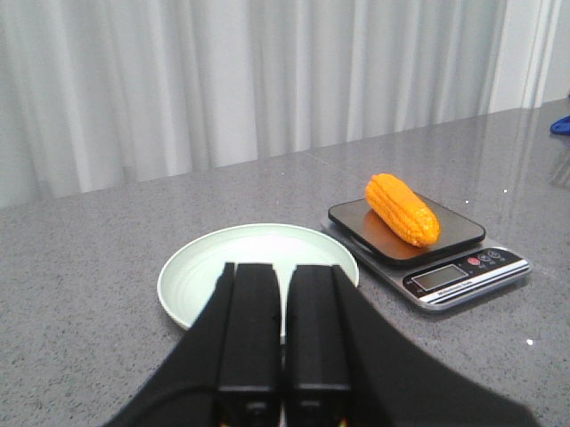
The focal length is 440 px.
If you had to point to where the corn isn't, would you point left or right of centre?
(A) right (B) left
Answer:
B
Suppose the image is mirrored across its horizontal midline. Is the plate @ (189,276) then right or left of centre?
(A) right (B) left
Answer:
B
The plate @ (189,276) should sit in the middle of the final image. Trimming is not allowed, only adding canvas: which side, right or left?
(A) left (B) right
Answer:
A
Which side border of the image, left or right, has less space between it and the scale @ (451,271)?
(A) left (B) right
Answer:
B
